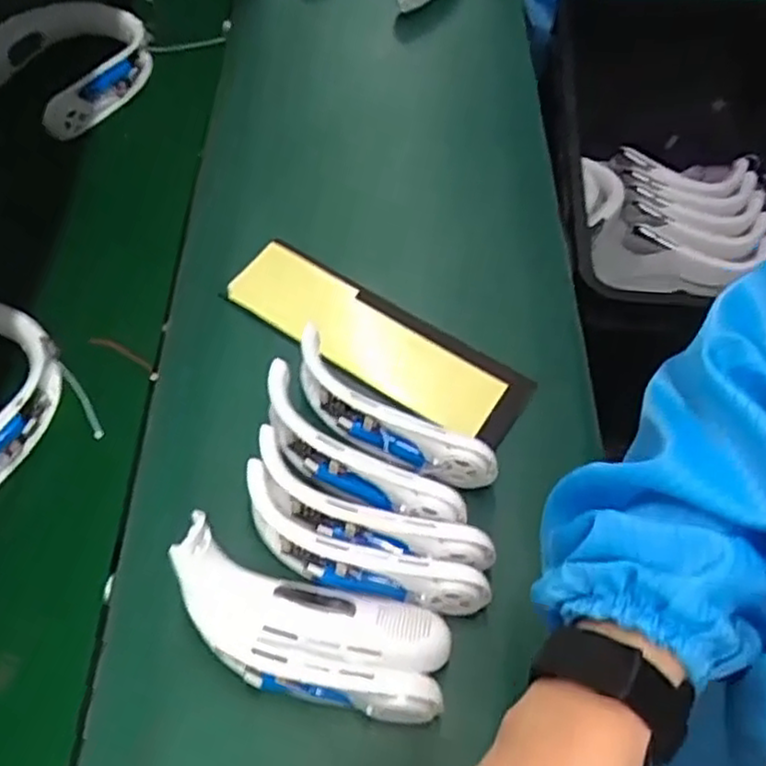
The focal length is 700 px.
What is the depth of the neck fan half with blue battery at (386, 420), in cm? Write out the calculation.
Endpoints: (300, 348), (494, 481)
True size ≈ 19.6 cm
Size in pixels = √((494 − 300)² + (481 − 348)²) = 235 px
Depth = focal length × true size / size in pixels = 700 × 19.6 / 235 = 58.4 cm
